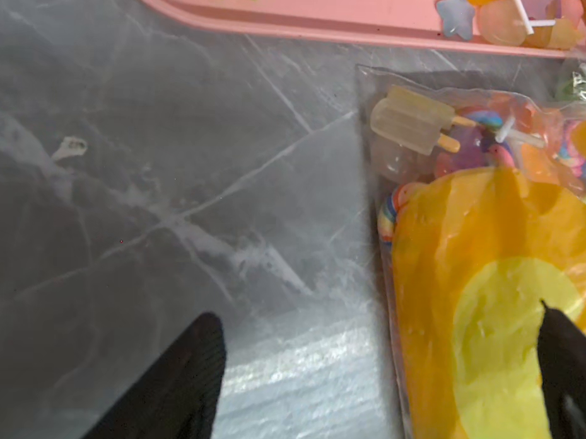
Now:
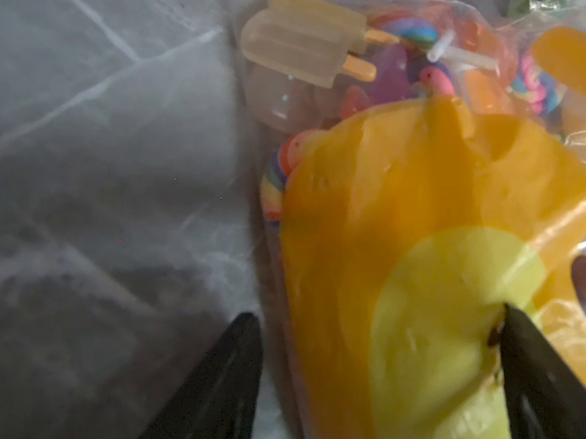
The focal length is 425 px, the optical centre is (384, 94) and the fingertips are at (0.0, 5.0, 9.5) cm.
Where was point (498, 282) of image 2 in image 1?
[542, 294]
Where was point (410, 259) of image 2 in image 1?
[481, 275]
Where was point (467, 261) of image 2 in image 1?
[521, 279]
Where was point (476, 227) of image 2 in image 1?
[527, 257]
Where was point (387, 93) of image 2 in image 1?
[467, 161]
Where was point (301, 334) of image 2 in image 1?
[403, 321]
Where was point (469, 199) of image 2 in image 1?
[523, 239]
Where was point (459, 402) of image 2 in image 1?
[512, 374]
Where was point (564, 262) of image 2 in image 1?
out of view
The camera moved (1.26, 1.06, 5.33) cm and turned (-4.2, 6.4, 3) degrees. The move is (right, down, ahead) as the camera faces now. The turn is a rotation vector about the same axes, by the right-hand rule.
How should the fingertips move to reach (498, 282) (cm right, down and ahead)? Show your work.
Match in image 1: (542, 294)
Lens distortion: small, but non-square pixels can throw off triangulation
Estimated depth ≈ 8.9 cm
Right of the camera ≈ 2.4 cm
Down from the camera ≈ 3.7 cm
From the fingertips = (right, down, depth) - fingertips = (2.4, 3.7, 8.9) - (0.0, 5.0, 9.5) = (2.4, -1.3, -0.6) cm
Would closing now pinch that exact spot? maybe
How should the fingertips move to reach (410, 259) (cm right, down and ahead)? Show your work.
Match in image 1: (481, 275)
Lens distortion: small
With the camera's turn undone = (481, 275) rotated by (4.2, -6.4, -3) degrees = (438, 232)
Disparity in x = 438 - 410 = 28 px
Pixels from centre = 438 - 384 = 54 px
Depth = (focal length * move right - pixels from centre * move ahead) / disparity = (425 * 1.26 - 54 * 5.33) / 28 = (535.5 - 287.82) / 28 = 247.68 / 28 = 8.8 cm
Right of the camera ≈ 0.6 cm
Down from the camera ≈ 3.2 cm
From the fingertips = (right, down, depth) - fingertips = (0.6, 3.2, 8.8) - (0.0, 5.0, 9.5) = (0.6, -1.8, -0.7) cm
Would closing now pinch that exact spot? no
